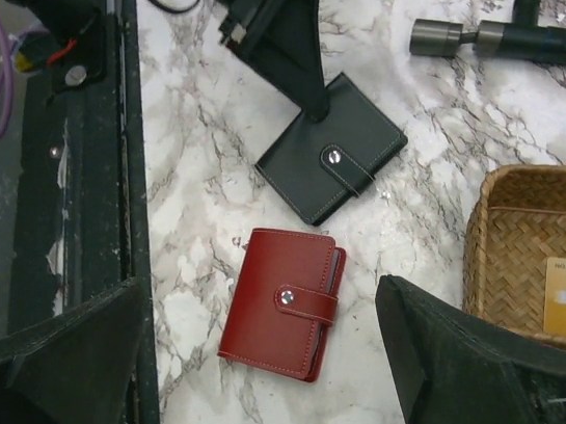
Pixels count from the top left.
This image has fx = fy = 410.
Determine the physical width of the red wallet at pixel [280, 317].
7.9 cm

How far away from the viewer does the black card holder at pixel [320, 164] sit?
32.9 cm

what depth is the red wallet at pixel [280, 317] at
29.5 cm

